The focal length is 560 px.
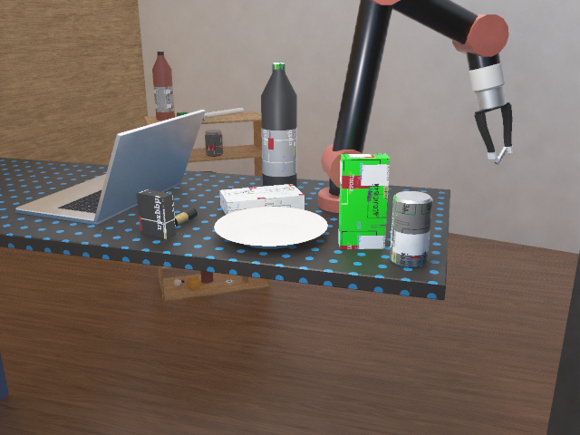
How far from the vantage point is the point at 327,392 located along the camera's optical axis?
7.017 ft

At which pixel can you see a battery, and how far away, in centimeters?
(185,217), 119.0 centimeters

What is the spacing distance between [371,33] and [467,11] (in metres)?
0.231

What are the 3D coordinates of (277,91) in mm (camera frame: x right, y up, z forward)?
(-29, 297, 1332)

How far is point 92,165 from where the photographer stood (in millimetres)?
1675

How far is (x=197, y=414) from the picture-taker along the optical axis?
2024 mm

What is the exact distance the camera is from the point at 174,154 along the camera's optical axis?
135.3 centimetres

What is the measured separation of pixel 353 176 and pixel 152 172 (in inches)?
20.41

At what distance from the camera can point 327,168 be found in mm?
1237

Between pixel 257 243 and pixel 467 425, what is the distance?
4.281ft

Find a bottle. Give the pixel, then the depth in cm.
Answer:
[279,130], 135.5 cm

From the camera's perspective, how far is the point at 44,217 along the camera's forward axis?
1232mm

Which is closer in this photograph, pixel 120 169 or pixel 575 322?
pixel 120 169

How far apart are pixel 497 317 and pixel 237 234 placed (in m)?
1.944

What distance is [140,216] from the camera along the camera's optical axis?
1124 mm

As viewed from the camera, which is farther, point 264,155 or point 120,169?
point 264,155

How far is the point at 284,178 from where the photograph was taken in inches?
55.01

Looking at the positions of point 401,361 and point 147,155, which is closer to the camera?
point 147,155

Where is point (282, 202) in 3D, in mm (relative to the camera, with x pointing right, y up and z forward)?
(-17, 33, 1250)

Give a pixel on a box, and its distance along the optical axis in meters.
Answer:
[156,214], 1.101 meters
